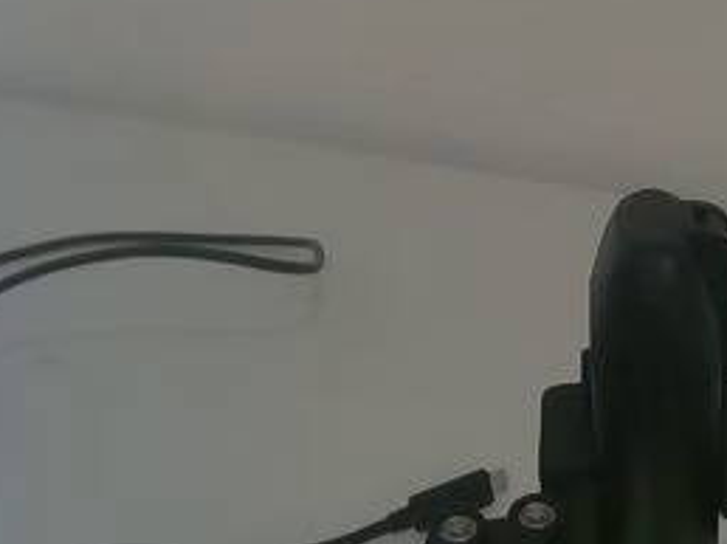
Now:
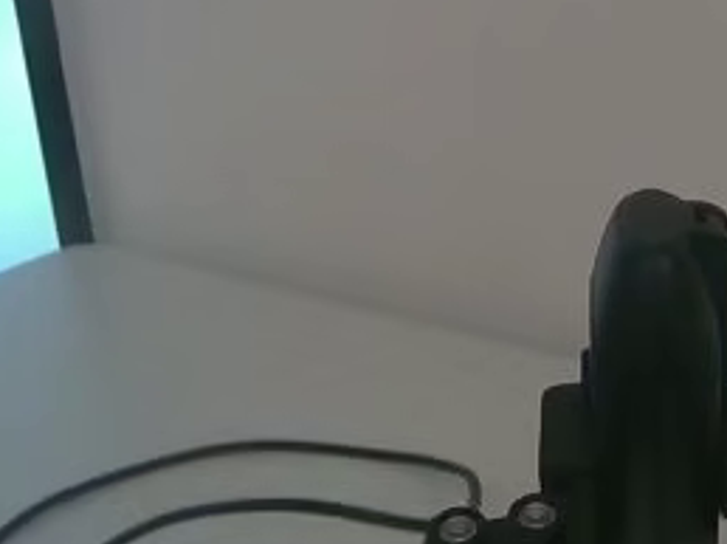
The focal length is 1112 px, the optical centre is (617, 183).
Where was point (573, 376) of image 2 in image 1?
on the gripper
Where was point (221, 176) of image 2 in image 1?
[52, 13]
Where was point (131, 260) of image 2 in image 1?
out of view
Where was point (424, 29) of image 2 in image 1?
out of view
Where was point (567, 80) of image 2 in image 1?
out of view
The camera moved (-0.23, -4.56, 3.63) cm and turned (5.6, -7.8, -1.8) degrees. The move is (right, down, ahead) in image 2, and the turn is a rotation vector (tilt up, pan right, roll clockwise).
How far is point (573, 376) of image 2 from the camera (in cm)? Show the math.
Match in image 1: it moves with the camera, so can't triangulate
Estimated depth ~ 59.9 cm
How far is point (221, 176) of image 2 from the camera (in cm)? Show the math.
Match in image 1: (52, 13)
Lens distortion: small
With the camera's turn undone = (52, 13) rotated by (-5.6, 7.8, 1.8) degrees = (239, 115)
Disparity in y = 115 - 176 = -61 px
Pixels from centre = 115 - 183 = -68 px
Depth = (focal length * move down - pixels from centre * move ahead) / disparity = (1112 * (-4.56) - (-68) * 3.63) / (-61) = (-5070.72 - (-246.84)) / (-61) = -4823.88 / (-61) = 79.1 cm
